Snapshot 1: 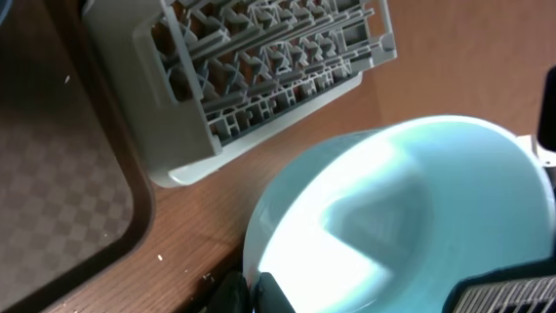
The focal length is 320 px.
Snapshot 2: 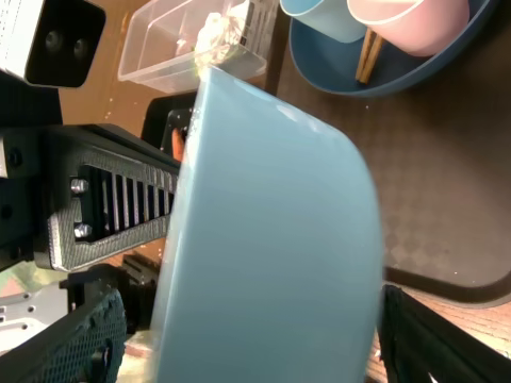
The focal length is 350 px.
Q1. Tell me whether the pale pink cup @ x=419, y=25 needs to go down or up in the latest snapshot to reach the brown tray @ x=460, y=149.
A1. down

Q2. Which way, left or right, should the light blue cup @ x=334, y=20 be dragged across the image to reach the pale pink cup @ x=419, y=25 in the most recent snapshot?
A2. right

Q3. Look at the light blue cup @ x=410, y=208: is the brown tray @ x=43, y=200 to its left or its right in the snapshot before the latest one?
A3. left

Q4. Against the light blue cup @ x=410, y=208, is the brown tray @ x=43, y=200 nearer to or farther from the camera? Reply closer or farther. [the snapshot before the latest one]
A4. farther

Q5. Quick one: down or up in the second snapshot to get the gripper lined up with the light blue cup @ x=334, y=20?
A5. up

